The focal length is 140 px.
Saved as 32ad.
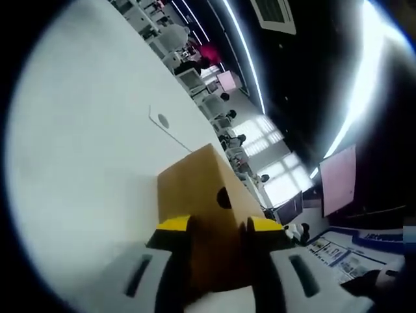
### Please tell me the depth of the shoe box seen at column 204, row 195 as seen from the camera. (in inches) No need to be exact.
5 inches

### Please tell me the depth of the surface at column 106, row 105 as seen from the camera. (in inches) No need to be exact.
5 inches

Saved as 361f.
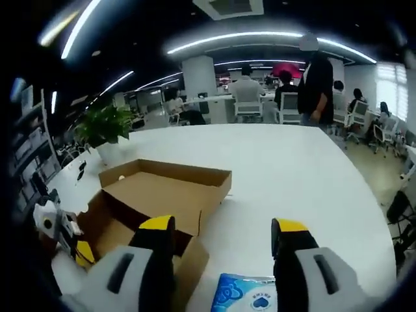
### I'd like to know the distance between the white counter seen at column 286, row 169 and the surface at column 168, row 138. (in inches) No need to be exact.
26 inches

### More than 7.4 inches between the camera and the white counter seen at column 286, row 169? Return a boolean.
true

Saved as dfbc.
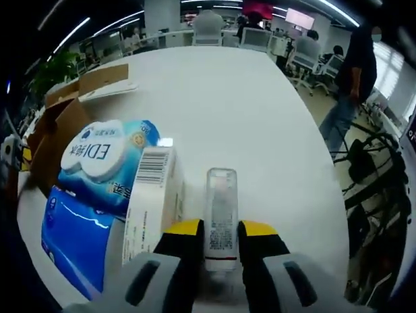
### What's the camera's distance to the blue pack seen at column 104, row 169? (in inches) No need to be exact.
4 inches

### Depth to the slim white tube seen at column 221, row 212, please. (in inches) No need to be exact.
4 inches

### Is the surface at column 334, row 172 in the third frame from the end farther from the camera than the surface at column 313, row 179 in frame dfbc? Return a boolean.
true

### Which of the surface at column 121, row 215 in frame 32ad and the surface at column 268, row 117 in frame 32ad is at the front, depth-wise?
the surface at column 121, row 215 in frame 32ad

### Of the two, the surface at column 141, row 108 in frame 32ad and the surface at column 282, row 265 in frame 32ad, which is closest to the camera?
the surface at column 282, row 265 in frame 32ad

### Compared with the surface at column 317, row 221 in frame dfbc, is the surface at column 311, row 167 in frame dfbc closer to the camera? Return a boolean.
false

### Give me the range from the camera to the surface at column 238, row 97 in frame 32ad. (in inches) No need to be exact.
229 inches

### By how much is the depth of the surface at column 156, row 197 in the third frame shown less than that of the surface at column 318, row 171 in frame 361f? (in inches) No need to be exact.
10 inches

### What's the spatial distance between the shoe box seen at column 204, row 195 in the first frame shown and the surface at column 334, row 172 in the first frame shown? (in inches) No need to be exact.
39 inches

